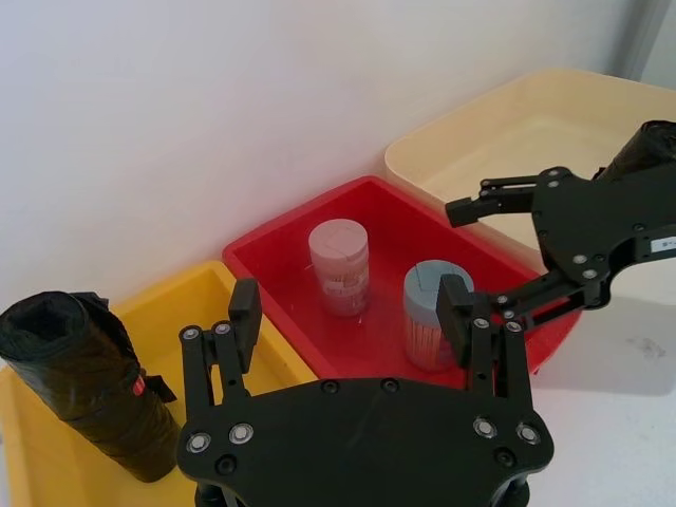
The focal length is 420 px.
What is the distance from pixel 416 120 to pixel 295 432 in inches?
17.60

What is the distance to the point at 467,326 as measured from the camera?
0.152 m

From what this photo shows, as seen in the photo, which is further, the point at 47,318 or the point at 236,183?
the point at 236,183

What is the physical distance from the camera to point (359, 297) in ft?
1.211

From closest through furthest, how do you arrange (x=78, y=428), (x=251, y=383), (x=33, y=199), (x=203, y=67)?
(x=78, y=428) < (x=33, y=199) < (x=203, y=67) < (x=251, y=383)

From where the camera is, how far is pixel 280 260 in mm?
401

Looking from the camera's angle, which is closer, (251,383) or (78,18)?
(78,18)

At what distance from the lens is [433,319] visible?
28.8 centimetres

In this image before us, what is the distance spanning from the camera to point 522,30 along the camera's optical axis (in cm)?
54.6

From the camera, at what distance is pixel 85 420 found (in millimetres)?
226

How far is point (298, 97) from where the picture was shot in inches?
14.70

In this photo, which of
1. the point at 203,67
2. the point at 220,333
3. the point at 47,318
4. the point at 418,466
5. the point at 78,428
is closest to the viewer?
the point at 418,466

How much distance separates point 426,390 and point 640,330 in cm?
33.5

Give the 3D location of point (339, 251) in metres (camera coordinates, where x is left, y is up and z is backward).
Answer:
(-0.002, 0.002, -0.333)

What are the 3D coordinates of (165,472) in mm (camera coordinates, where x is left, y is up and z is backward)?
(121, -154, -290)

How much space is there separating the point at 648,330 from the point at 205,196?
396 millimetres

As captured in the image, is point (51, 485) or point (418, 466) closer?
point (418, 466)

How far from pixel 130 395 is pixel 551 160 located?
554 mm

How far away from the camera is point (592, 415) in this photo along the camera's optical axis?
0.306 metres

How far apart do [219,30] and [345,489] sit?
31.3cm

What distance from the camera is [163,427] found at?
0.273 m

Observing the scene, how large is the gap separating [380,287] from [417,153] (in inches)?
7.33

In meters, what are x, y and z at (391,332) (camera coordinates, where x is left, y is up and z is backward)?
(-0.048, -0.069, -0.369)
